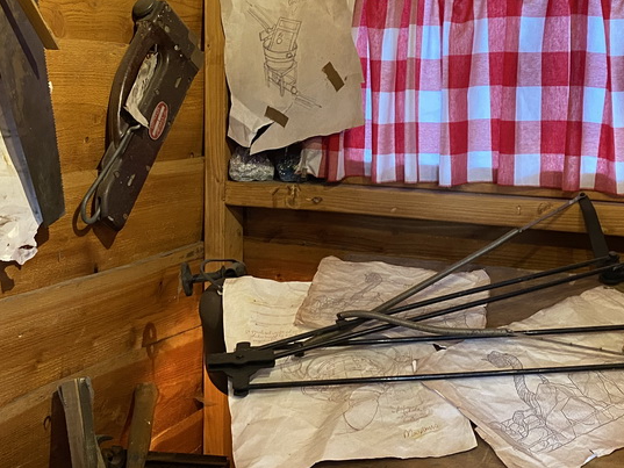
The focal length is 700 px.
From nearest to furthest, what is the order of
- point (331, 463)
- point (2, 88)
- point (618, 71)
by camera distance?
point (331, 463)
point (2, 88)
point (618, 71)

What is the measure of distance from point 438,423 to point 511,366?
202mm

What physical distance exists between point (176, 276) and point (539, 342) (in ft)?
3.13

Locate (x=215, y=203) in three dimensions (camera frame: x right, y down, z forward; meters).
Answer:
(-0.27, -0.09, 1.96)

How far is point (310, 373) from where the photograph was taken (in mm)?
1240

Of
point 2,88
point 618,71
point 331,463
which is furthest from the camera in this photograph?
point 618,71

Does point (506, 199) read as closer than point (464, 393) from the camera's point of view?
No

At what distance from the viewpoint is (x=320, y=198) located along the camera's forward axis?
187cm

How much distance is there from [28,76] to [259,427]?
2.45 feet

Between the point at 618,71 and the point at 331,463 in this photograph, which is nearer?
the point at 331,463

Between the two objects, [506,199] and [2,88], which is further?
[506,199]

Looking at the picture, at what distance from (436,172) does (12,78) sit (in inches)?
40.9

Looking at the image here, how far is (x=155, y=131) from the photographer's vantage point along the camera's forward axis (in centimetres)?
165

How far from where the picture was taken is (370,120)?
1.81 metres

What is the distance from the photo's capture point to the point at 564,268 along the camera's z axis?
1489mm

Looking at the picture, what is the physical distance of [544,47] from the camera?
63.9 inches

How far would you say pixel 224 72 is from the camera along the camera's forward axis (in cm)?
189

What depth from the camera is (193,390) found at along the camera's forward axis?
205 centimetres

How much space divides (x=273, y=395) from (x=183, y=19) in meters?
1.06

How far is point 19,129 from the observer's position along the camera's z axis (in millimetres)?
1240

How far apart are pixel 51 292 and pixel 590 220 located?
1.17 m

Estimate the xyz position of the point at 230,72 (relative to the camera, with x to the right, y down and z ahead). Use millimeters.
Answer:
(-223, -442, 1863)

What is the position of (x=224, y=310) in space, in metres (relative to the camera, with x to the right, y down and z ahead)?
(-0.17, 0.14, 1.36)
